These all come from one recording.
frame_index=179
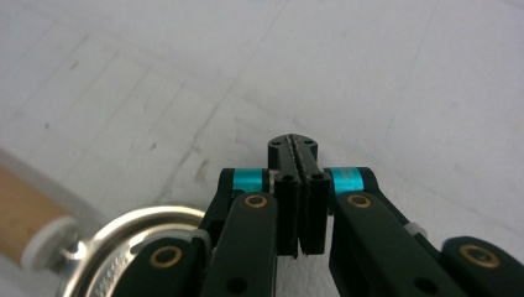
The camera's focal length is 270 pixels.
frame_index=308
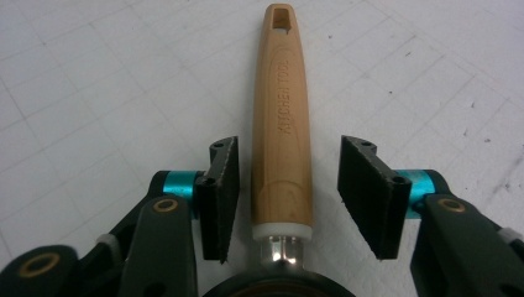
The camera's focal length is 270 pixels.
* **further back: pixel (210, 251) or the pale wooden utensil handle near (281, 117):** pale wooden utensil handle near (281, 117)
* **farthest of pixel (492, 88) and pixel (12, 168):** pixel (492, 88)
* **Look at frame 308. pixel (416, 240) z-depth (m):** 0.069
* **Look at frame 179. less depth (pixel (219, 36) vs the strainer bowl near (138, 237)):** strainer bowl near (138, 237)
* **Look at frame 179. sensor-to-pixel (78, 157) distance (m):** 0.116
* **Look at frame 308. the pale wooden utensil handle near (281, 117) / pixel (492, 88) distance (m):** 0.123
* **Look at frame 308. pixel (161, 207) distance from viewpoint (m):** 0.065
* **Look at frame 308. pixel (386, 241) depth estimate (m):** 0.071
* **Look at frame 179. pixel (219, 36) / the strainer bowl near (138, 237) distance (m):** 0.102
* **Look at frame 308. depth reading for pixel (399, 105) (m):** 0.134
